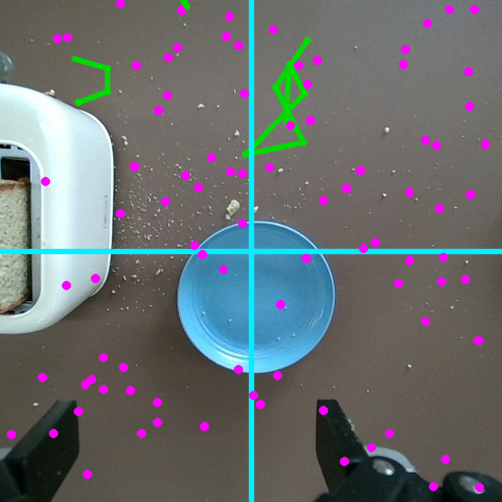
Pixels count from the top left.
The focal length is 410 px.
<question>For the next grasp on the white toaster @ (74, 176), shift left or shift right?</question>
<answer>Left</answer>
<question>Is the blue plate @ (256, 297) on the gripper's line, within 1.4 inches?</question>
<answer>No</answer>
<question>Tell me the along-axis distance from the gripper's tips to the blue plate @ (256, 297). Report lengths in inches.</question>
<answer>Around 14.2 inches</answer>
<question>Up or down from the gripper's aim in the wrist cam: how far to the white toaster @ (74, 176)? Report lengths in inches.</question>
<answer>4.5 inches up</answer>
